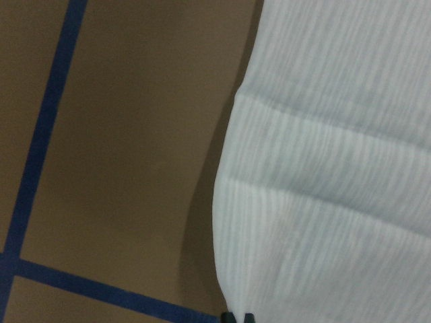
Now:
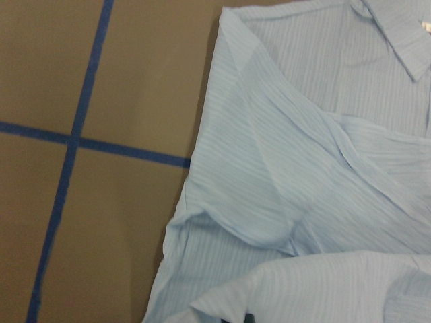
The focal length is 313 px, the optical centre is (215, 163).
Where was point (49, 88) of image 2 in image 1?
out of view
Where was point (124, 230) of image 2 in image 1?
out of view
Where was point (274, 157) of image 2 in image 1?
out of view
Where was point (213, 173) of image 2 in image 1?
out of view
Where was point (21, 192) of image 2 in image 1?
out of view
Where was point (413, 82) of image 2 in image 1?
out of view
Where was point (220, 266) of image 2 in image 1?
out of view
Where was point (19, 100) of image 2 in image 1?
out of view
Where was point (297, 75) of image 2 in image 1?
out of view
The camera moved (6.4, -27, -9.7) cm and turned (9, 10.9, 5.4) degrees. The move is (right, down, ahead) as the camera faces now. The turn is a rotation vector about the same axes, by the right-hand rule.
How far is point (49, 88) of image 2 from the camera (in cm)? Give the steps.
Same point in image 1: out of view, so can't triangulate
Depth by eye ≈ 30.4 cm
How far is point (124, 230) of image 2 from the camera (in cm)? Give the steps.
Same point in image 1: out of view, so can't triangulate
Depth by eye ≈ 29.6 cm
